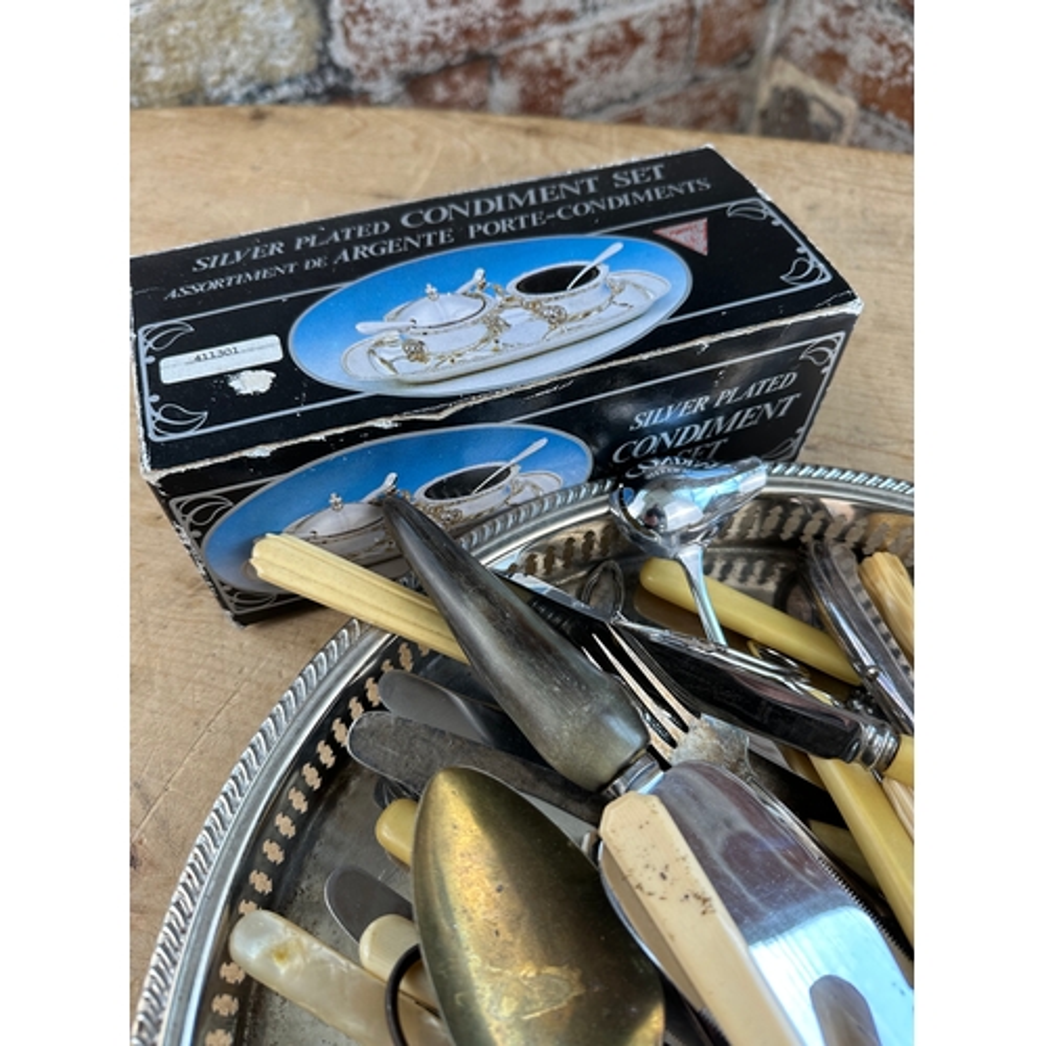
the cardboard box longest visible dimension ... 19.0 cm.
